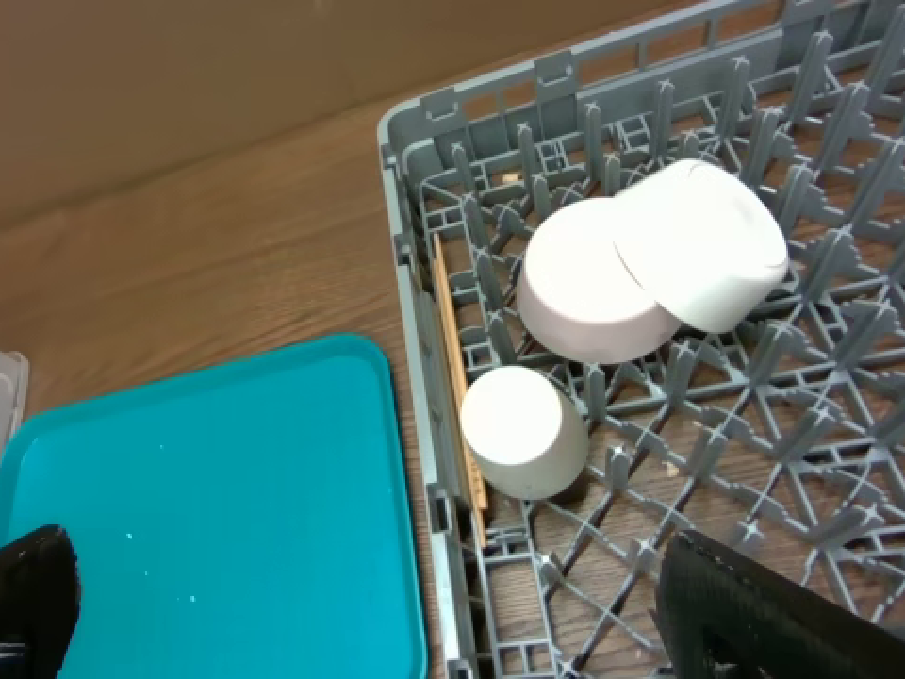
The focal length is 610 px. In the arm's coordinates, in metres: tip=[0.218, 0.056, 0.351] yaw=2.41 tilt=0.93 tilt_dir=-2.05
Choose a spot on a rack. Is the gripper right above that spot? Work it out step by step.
Rack: at (900, 493)
Going straight down, the gripper lands at: (539, 622)
Gap right in the image ≈ 0.213 m
Gap up in the image ≈ 0.068 m
Image right, in the arm's axes = (cos(yaw), sin(yaw)) = (cos(2.41), sin(2.41)) = (-0.744, 0.668)
Image up, in the arm's axes = (-sin(yaw), cos(yaw)) = (-0.668, -0.744)
Move = gap right × image right + gap up × image up = 0.213 × (-0.744, 0.668) + 0.068 × (-0.668, -0.744) = (-0.204, 0.092) m
Target = tip + move = (0.218, 0.056) + (-0.204, 0.092) = (0.014, 0.148) m
Distance to move = √((-0.204)² + 0.092²) = 0.224 m
Lined up (within 0.02 m)? 0.224 ≥ 0.02, so no
